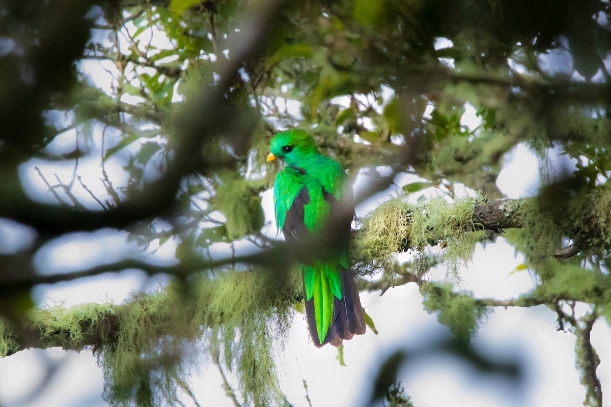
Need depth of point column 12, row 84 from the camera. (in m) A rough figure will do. Approximately 0.64 metres.
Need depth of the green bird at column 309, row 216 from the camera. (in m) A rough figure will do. Approximately 1.42 metres.
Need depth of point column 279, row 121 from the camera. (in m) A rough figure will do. Approximately 1.62 metres.
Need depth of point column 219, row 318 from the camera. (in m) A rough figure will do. Approximately 1.36 metres.
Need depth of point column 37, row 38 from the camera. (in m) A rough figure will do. Approximately 0.64 metres.
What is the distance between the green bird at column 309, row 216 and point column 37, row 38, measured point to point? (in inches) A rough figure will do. Approximately 32 inches.
